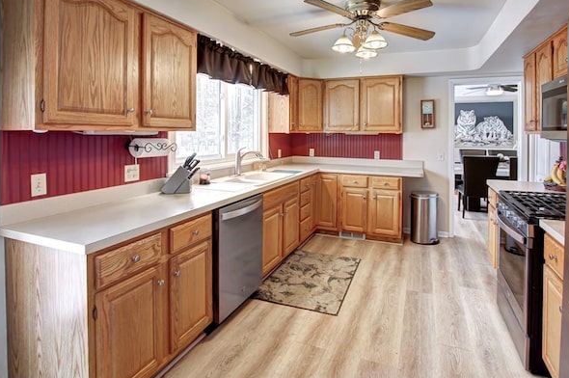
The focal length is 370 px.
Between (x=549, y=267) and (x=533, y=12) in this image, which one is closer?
(x=549, y=267)

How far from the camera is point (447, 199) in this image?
15.8ft

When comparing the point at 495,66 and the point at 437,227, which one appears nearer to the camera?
the point at 495,66

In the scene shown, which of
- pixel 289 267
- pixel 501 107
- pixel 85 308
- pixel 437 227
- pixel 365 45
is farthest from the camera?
pixel 501 107

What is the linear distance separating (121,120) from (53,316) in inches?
40.9

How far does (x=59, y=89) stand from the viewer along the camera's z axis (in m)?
1.68

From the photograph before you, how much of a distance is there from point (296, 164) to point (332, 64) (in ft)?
4.78

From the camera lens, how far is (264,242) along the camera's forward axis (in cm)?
323

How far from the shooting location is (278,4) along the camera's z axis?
298cm

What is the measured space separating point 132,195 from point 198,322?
3.14 ft

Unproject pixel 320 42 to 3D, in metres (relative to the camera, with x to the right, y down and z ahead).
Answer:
(0.41, -1.66, 4.16)

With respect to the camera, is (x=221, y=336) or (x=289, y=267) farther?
(x=289, y=267)

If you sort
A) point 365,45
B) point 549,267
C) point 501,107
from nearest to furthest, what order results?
point 549,267
point 365,45
point 501,107

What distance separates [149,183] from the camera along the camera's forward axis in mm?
2660

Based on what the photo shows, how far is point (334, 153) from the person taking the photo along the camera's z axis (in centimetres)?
532

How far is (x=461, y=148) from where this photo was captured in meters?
8.49

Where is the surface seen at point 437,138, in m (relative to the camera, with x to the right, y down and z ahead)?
(2.00, -0.66, 4.78)

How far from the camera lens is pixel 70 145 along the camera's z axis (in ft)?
6.81

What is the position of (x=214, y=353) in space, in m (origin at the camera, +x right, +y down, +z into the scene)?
(-0.43, 1.01, 2.27)

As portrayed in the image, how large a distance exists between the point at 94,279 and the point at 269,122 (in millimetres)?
3398

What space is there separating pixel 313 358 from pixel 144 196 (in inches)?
61.3

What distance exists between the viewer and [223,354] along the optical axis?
7.41 feet

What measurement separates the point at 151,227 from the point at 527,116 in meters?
3.46
